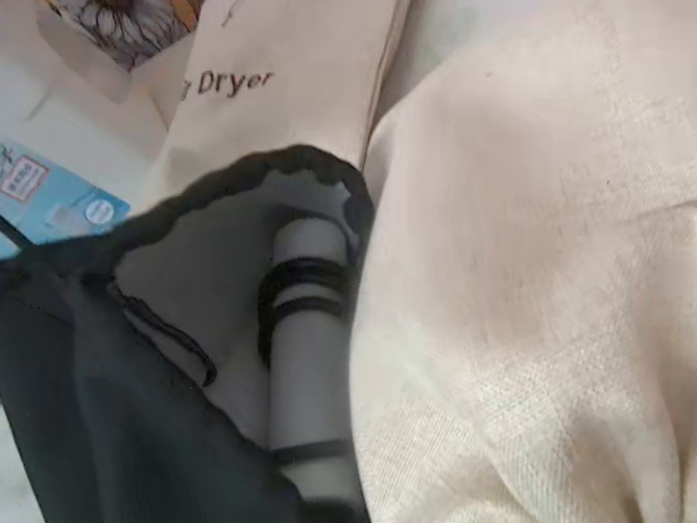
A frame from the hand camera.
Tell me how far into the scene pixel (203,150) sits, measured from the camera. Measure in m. 0.41 m.
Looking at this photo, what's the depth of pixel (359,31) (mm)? 393 mm.
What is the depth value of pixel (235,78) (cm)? 41 cm.
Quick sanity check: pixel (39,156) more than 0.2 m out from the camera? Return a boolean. True
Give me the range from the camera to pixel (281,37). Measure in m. 0.41 m.
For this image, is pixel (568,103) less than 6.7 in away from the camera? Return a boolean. False
